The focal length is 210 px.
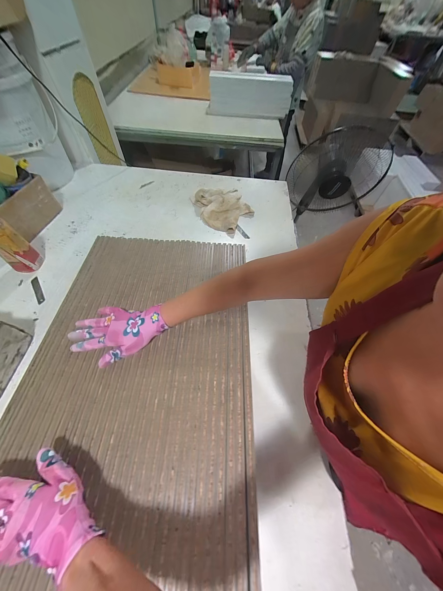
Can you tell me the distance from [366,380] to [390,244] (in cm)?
14.1

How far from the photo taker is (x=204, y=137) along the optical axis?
53.45 inches

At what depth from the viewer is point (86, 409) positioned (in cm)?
37.6

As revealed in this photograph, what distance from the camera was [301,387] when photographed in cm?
48.2

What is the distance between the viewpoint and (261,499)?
1.231 feet

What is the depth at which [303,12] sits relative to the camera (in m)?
1.398

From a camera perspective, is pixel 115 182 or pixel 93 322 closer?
pixel 93 322

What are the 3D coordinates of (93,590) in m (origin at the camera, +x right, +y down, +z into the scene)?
(-0.126, 0.292, 0.207)

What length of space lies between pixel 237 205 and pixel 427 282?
2.362 ft

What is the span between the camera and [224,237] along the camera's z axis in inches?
29.69

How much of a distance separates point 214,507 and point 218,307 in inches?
12.46

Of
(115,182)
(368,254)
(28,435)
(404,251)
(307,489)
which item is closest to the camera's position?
(404,251)

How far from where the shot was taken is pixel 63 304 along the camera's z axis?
0.484m

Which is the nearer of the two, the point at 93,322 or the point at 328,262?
the point at 328,262

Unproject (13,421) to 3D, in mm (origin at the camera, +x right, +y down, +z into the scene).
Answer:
(-355, 215, 358)

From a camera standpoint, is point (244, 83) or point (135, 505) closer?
point (135, 505)

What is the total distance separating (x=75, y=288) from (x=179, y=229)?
390 millimetres

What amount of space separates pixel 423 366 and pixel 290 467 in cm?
36.5

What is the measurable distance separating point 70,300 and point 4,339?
0.450ft

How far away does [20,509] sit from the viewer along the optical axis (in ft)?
0.860

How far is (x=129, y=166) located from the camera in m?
0.968

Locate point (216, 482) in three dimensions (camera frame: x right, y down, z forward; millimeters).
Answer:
(-8, 299, 335)

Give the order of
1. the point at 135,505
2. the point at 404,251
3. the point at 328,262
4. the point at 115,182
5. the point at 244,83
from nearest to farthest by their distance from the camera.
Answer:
1. the point at 404,251
2. the point at 328,262
3. the point at 135,505
4. the point at 115,182
5. the point at 244,83
